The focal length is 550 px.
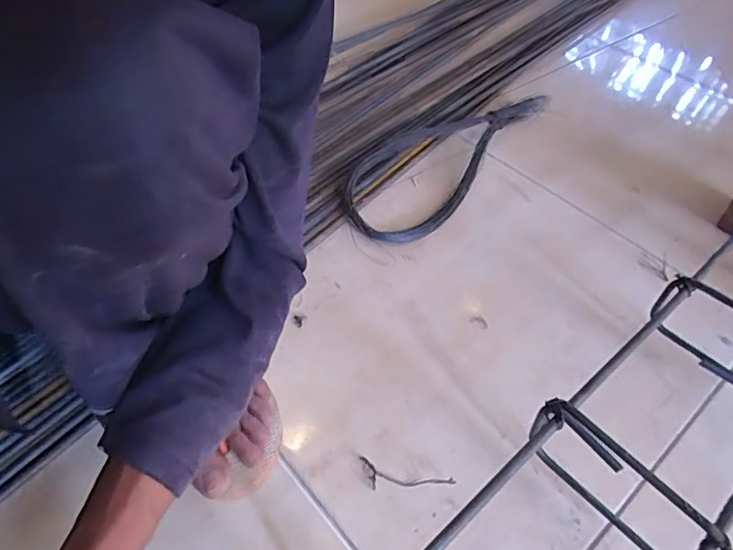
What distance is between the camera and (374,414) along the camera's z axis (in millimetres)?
494

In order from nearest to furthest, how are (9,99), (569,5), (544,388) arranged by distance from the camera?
(9,99) → (544,388) → (569,5)

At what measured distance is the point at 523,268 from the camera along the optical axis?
24.72 inches

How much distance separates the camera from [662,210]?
714mm

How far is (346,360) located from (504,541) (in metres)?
0.21

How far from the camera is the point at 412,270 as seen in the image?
0.61 meters

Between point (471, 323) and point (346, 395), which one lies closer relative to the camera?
point (346, 395)

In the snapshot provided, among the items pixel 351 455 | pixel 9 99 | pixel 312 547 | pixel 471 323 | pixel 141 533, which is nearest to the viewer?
pixel 9 99

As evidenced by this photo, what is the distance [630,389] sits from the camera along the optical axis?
541 mm

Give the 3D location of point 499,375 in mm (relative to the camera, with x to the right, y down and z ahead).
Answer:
(127, 96, 527)

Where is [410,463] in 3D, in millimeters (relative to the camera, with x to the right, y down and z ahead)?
(37, 159, 464)

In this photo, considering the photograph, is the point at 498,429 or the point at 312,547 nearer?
the point at 312,547

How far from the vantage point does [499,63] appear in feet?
3.08

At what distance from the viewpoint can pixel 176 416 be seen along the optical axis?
297 millimetres

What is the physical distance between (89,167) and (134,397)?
0.637 ft

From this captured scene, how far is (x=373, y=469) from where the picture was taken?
455 mm

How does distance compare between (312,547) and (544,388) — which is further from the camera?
(544,388)

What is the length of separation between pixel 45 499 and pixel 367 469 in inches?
10.11

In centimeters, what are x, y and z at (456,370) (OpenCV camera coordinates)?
(8.7, 9.2, 52.9)

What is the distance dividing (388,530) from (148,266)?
0.32 m

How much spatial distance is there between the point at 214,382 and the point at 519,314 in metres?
0.37

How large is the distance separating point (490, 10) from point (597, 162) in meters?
0.44

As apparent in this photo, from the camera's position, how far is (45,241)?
0.16 m
